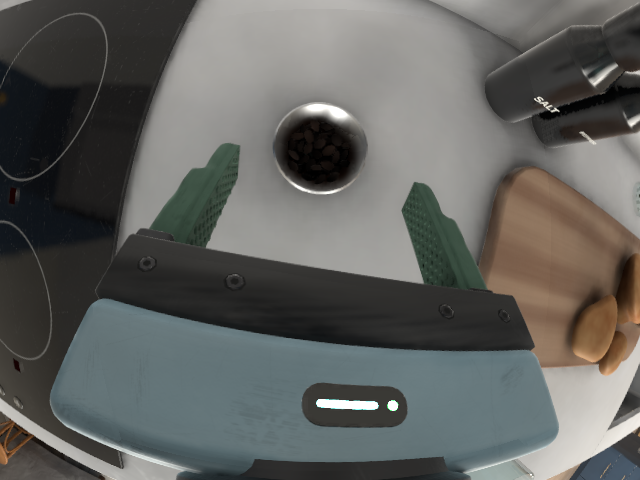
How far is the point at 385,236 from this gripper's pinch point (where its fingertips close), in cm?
9.2

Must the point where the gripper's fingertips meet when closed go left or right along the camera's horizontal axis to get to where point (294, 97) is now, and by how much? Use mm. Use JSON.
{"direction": "left", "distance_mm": 23}

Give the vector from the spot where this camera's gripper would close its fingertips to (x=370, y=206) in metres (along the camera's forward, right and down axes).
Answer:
(0.070, 0.035, 0.007)

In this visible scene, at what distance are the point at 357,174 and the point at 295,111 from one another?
56 mm

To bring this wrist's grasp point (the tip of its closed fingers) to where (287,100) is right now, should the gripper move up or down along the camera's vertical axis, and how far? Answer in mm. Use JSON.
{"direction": "up", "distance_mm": 73}

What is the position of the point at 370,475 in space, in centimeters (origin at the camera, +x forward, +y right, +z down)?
(3.2, 0.7, 3.3)

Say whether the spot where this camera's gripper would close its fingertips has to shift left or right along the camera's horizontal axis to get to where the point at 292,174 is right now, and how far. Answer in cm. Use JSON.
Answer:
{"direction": "left", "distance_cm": 2.1}

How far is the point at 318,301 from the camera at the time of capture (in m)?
0.06

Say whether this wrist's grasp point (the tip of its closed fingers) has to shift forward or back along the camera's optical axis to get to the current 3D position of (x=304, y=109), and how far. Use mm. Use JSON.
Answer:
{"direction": "forward", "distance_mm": 25}

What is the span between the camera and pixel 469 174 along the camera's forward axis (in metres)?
0.23

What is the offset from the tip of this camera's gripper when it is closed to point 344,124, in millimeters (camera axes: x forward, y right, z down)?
(36, 13, -45)

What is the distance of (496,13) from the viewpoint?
187 millimetres

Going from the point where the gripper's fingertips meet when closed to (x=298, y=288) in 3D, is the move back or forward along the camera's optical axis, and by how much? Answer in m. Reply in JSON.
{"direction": "back", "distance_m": 0.087}

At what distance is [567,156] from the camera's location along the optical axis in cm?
24.1

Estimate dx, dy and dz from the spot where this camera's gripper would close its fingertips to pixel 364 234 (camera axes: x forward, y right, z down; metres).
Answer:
(0.071, 0.030, 0.028)

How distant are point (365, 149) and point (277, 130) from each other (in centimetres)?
5.6

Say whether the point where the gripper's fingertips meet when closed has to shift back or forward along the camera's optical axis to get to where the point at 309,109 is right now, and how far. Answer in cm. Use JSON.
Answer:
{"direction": "forward", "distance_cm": 2.7}

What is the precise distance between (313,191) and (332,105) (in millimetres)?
57

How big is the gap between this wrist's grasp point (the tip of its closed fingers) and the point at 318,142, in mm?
48

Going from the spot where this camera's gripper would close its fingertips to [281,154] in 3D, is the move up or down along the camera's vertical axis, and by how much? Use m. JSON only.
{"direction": "up", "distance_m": 0.022}
